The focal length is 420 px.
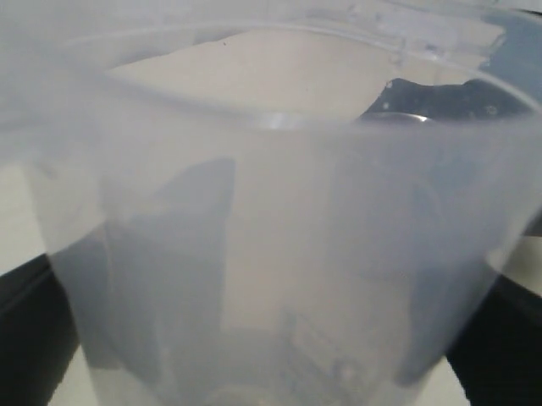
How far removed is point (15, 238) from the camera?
245 millimetres
